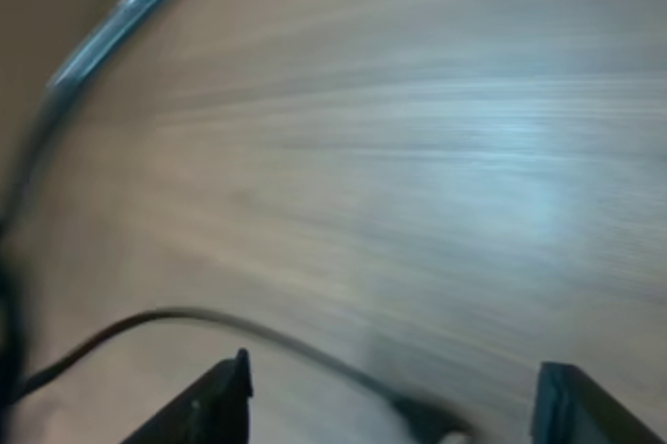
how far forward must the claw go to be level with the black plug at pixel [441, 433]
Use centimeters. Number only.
16.9
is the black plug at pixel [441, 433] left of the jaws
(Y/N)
N
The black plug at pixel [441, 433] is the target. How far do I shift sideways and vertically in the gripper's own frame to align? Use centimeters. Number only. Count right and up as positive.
1.9, -19.4
